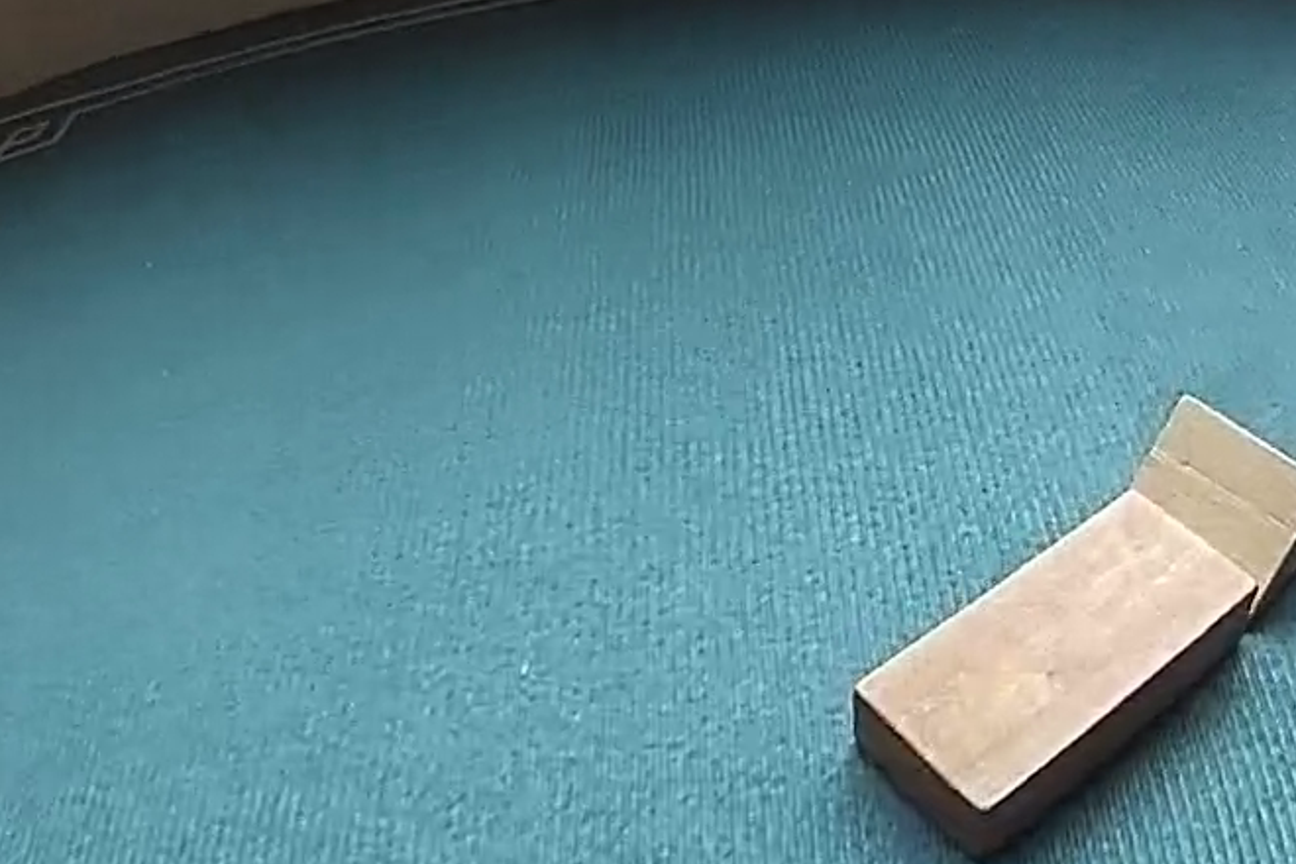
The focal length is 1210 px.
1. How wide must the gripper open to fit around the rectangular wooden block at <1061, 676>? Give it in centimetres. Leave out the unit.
3.0
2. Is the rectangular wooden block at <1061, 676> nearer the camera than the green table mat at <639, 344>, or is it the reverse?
rectangular wooden block
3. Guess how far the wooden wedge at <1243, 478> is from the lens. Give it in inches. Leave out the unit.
7.2
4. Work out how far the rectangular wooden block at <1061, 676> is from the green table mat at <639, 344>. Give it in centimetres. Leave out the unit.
12.0
